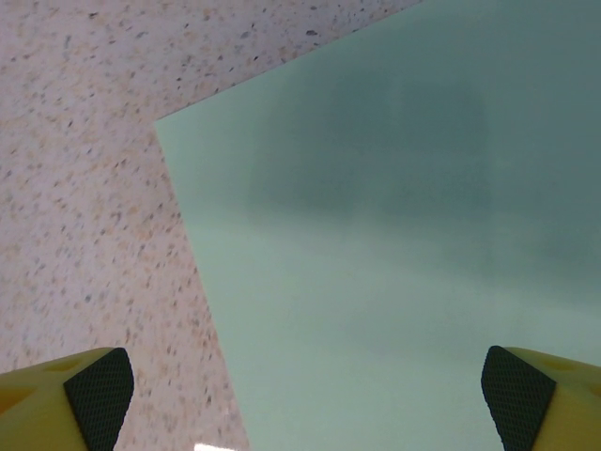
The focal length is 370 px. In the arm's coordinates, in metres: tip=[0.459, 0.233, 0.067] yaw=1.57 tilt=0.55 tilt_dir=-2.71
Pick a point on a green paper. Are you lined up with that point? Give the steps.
Green paper: pixel (389, 194)
Spot straight below the gripper: (340, 320)
Error right in the image ≈ 0.019 m
Error up in the image ≈ 0.049 m
Image right, in the arm's axes = (cos(yaw), sin(yaw)) = (cos(1.57), sin(1.57)) = (0.001, 1.000)
Image up, in the arm's axes = (-sin(yaw), cos(yaw)) = (-1.000, 0.001)
Move = error right * image right + error up * image up = 0.019 * (0.001, 1.000) + 0.049 * (-1.000, 0.001) = (-0.049, 0.019) m
Goal = tip + move = (0.459, 0.233) + (-0.049, 0.019) = (0.410, 0.252) m
Length of the move = sqrt((-0.049)^2 + 0.019^2) = 0.053 m
Lined up (within 0.02 m)? 0.053 >= 0.02, so no
